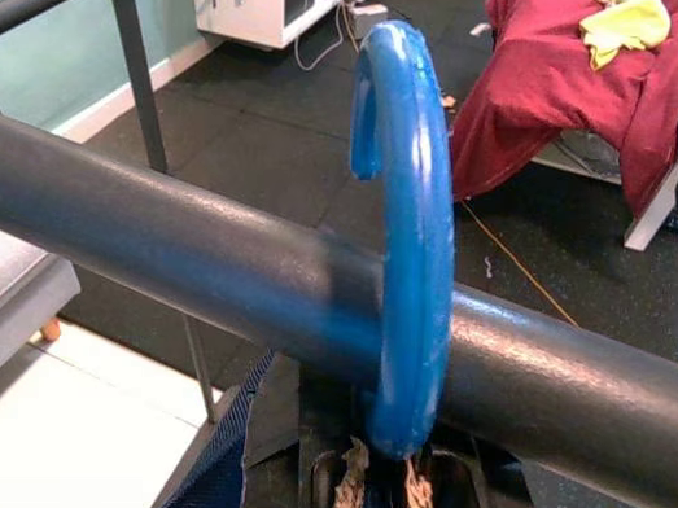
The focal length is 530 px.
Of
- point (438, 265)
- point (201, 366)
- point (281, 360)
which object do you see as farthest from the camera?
point (201, 366)

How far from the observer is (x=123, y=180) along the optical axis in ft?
0.260

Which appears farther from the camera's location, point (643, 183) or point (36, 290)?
point (643, 183)

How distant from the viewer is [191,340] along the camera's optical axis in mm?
695

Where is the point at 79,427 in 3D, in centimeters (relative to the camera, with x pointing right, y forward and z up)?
(-48.0, 95.8, -32.0)

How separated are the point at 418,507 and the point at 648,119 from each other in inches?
45.85

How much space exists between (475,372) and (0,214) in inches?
3.24

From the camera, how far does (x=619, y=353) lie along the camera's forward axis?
79 mm

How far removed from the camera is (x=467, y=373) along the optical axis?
0.236 feet

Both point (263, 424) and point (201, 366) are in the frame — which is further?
point (201, 366)

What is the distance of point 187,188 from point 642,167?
1167 millimetres

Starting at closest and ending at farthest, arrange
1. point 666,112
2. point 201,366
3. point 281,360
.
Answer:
1. point 281,360
2. point 201,366
3. point 666,112

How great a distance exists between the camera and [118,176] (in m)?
0.079

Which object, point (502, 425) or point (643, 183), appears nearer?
point (502, 425)

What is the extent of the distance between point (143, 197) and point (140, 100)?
0.427 meters

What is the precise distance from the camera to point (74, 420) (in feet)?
3.162

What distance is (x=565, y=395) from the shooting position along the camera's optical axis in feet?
0.237

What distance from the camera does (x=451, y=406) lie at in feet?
0.238

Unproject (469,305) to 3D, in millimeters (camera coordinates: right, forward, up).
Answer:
(19, 78, -7)

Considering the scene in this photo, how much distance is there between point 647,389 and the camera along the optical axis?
0.075m

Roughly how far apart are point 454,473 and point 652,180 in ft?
3.852

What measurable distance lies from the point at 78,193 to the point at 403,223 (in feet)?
0.166

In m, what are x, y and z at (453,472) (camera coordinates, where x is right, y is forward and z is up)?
(0.015, 0.073, -0.029)
